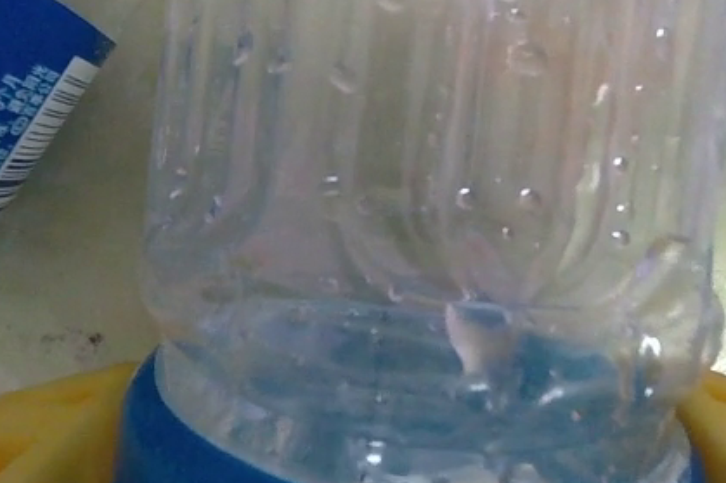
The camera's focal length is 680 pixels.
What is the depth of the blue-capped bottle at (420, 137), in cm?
11.4
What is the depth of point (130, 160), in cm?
10.7
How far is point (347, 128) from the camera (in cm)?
11.0
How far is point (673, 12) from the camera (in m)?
0.12
